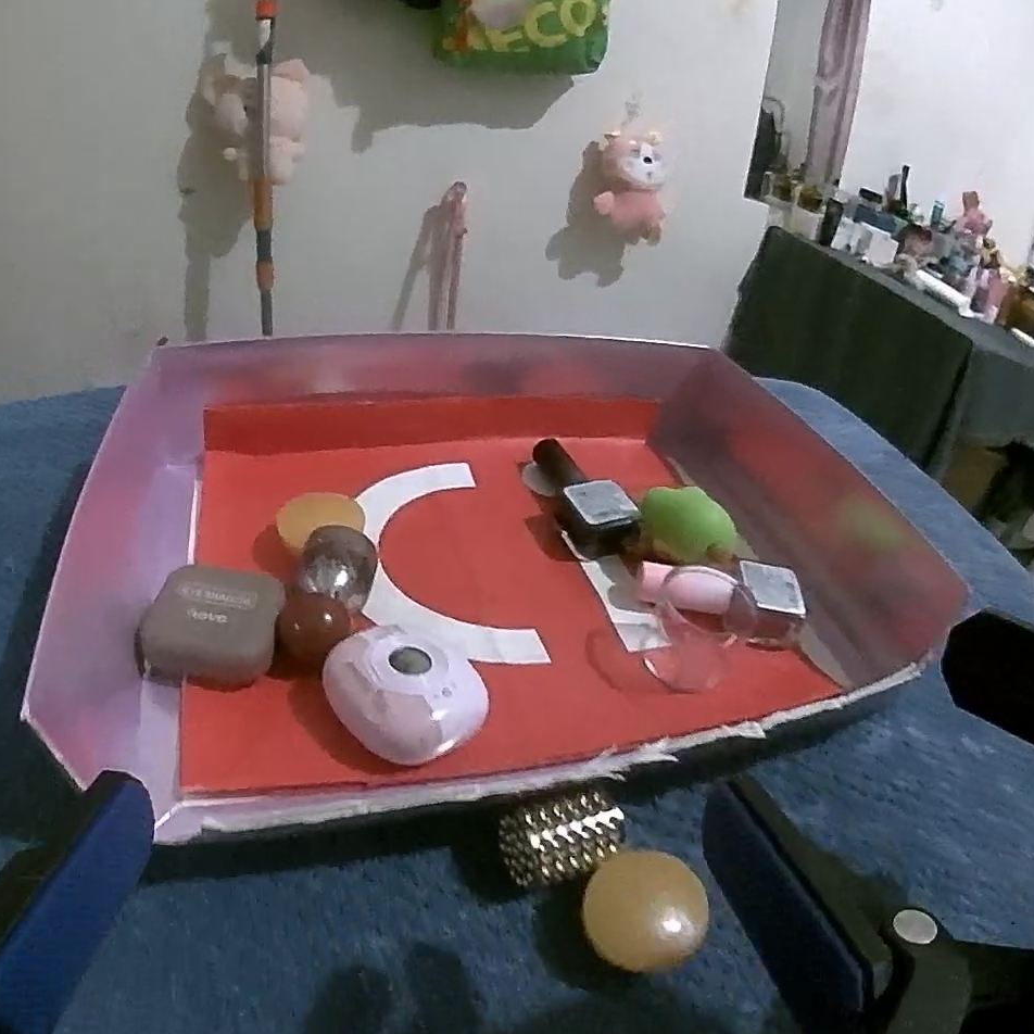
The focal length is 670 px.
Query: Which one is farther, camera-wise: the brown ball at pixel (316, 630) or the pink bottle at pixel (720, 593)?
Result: The pink bottle.
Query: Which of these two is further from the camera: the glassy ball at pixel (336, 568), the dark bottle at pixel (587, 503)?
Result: The dark bottle.
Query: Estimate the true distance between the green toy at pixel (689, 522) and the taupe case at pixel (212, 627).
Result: About 19.7 centimeters.
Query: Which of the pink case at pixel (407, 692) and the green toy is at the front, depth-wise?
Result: The pink case.
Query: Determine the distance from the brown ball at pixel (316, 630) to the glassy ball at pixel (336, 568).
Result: About 3.0 centimeters.
